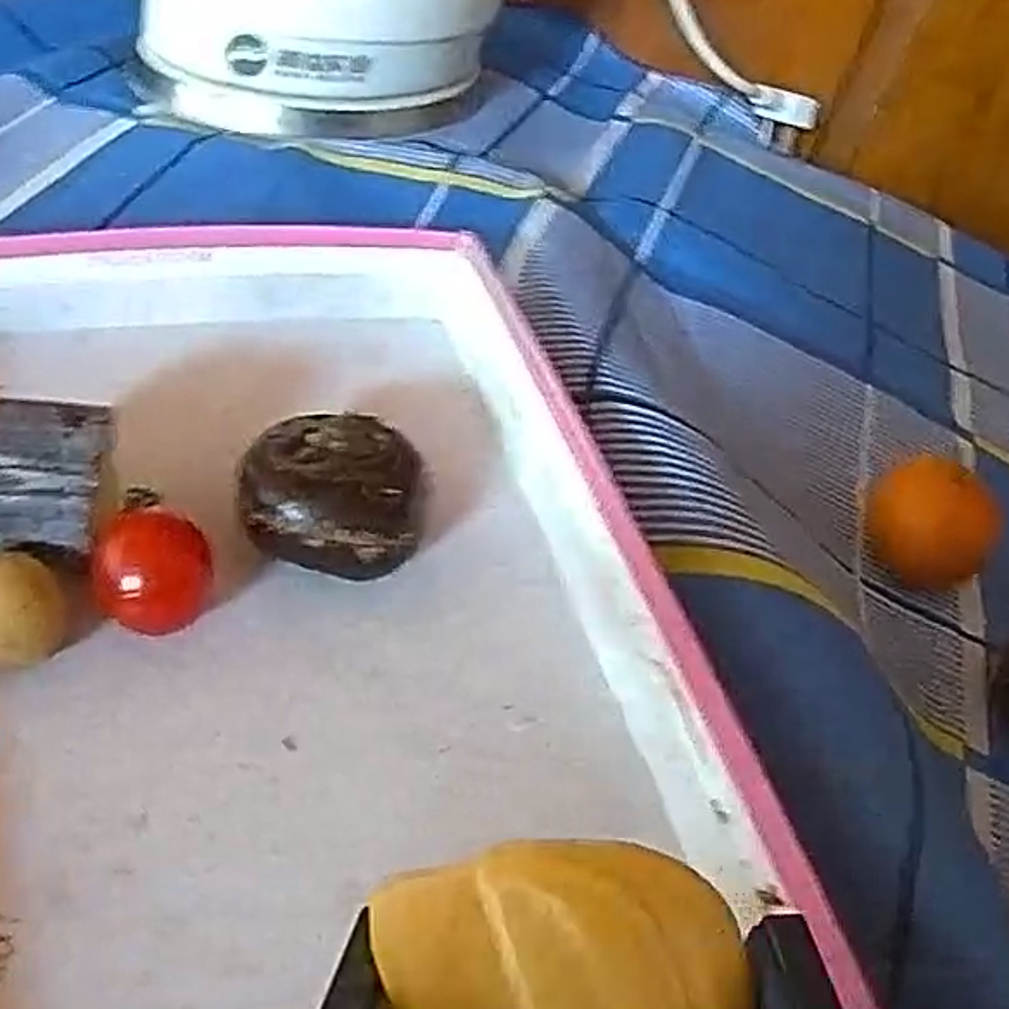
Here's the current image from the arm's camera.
<question>Suppose the dark brown wrinkled fruit at pixel (332, 496) gets carried past the small red round fruit at pixel (151, 571) to its far side. Would it go right or left across the image?</question>
<answer>left</answer>
<question>Splitting the image down the middle, would the right piece hold less or more of the grey-blue cut cylinder at pixel (38, 477) than the left piece?</question>
<answer>less</answer>
<question>The gripper is over the dark brown wrinkled fruit at pixel (332, 496) and must go to the small red round fruit at pixel (151, 571). Which way across the image should it move, left or right?</question>
<answer>left</answer>
